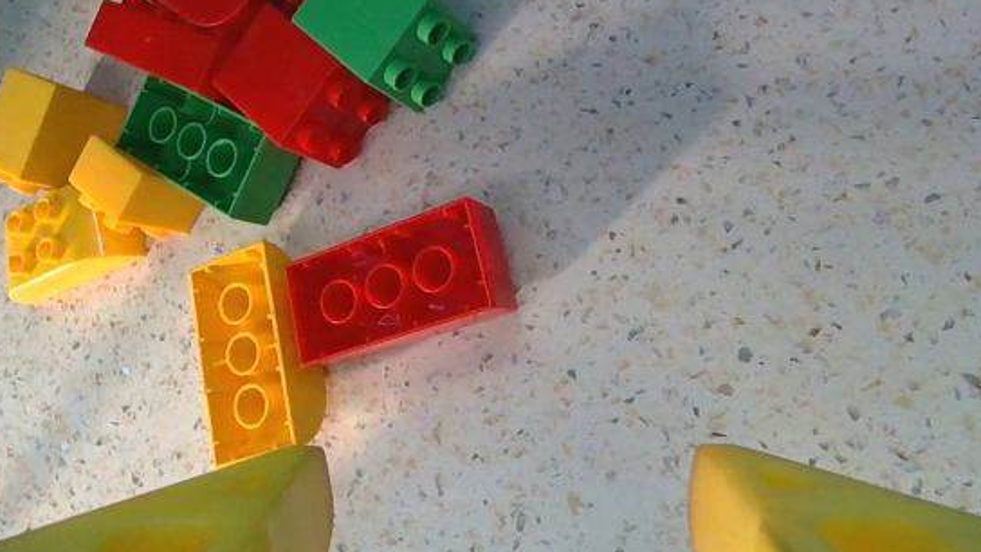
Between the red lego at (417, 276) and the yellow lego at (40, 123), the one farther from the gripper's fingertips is the yellow lego.
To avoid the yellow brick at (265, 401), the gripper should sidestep right.
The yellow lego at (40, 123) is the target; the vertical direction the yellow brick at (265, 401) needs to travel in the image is up.
